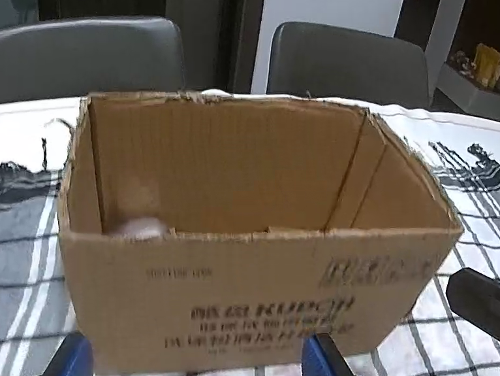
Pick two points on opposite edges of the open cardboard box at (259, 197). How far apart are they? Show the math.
Real size ~ 20.0 cm
Edges: (257, 96), (264, 366)
Size in the image = sqrt((264 - 257)**2 + (366 - 96)**2) = 270 px
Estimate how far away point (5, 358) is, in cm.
28.1
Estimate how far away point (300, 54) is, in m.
0.644
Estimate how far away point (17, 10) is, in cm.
120.2
